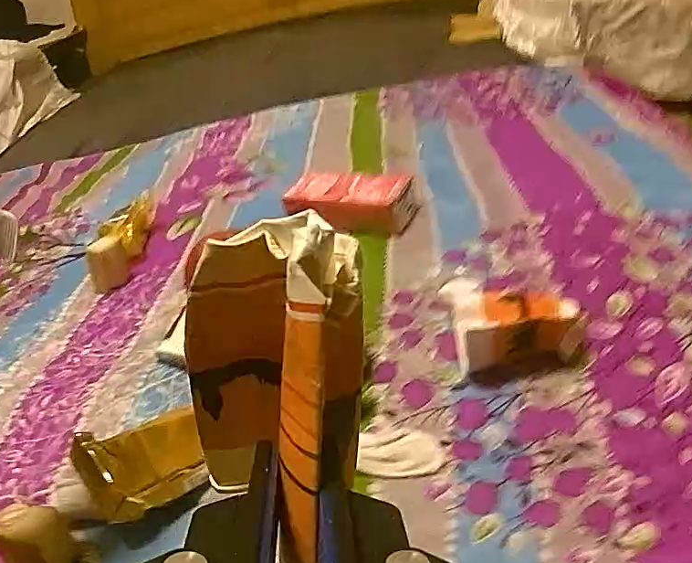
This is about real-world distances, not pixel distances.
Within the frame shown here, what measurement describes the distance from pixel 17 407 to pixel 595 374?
0.450m

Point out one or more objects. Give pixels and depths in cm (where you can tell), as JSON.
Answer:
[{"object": "orange crumpled carton", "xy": [278, 357]}, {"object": "red box", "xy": [350, 197], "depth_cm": 55.6}, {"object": "gold wrapper", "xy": [141, 467], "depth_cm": 29.5}]

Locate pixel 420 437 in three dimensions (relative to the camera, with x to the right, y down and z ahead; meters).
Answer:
(0.045, 0.091, 0.322)

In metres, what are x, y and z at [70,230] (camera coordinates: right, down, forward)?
(-0.366, -0.072, 0.685)

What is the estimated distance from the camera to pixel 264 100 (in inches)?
41.36

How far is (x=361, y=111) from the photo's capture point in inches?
34.49

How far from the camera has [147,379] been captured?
41.7 centimetres

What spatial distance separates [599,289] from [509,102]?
1.617 feet

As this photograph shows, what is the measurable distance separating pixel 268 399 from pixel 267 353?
1.3 cm

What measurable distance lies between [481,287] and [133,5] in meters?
1.822

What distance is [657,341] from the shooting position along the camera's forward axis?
0.343 meters

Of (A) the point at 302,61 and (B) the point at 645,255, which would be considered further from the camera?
(A) the point at 302,61

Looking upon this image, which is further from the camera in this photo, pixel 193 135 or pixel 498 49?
pixel 498 49

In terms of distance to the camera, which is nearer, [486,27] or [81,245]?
[81,245]

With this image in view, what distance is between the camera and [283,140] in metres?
0.837

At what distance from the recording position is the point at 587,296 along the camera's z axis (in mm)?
398

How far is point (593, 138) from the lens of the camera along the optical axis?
2.091 ft

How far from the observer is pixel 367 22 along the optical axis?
4.816ft
